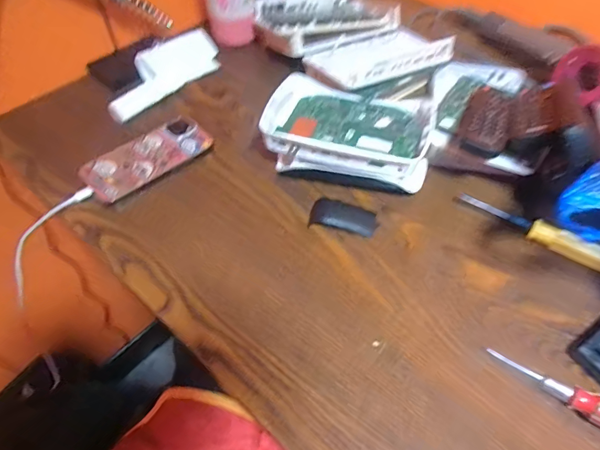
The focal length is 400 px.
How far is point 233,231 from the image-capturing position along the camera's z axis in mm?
436

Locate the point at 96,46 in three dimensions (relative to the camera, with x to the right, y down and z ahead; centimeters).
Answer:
(-33.6, -29.2, 69.2)

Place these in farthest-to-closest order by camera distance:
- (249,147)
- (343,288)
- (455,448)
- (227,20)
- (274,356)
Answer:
(227,20), (249,147), (343,288), (274,356), (455,448)

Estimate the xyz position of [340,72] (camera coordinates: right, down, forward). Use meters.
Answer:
(0.059, -0.220, 0.595)

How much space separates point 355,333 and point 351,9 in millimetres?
472

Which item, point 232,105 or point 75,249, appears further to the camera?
point 75,249

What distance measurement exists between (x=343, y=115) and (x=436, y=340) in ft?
0.906

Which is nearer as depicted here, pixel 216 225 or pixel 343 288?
pixel 343 288

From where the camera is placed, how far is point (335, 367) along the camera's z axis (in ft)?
1.103

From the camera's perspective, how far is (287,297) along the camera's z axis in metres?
0.386

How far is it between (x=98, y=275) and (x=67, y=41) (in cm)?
41.7

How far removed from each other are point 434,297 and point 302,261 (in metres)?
0.133

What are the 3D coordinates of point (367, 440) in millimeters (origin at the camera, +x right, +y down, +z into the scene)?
(52, 167, 301)

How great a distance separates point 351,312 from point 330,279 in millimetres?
42

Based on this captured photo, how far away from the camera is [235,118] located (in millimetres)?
536

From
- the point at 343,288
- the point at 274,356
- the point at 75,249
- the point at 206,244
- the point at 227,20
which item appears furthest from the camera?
the point at 75,249

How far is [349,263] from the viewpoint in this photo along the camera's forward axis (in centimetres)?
40.0

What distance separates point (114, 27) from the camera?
21.85 inches

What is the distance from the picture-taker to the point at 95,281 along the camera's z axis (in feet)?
2.645

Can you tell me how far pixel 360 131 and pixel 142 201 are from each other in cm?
26.2

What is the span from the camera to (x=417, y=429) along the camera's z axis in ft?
1.002

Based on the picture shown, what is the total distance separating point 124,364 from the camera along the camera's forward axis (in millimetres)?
1047

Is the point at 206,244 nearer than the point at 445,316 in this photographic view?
No
